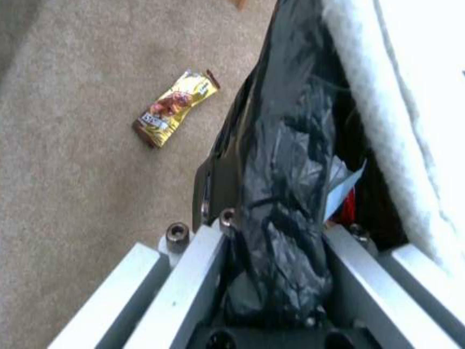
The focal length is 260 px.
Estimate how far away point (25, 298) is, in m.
0.402
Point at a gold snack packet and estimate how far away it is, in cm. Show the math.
Position in the image: (163, 117)
Endpoints: (143, 139), (210, 72)
Apparent span = √((210 − 143)² + (139 − 72)²) = 95 px
Physical span ≈ 19.4 cm
Distance from the camera = focal length × physical span / apparent span = 260 × 19.4 / 95 = 53.1 cm
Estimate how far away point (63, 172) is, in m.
0.470
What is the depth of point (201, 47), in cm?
67.3
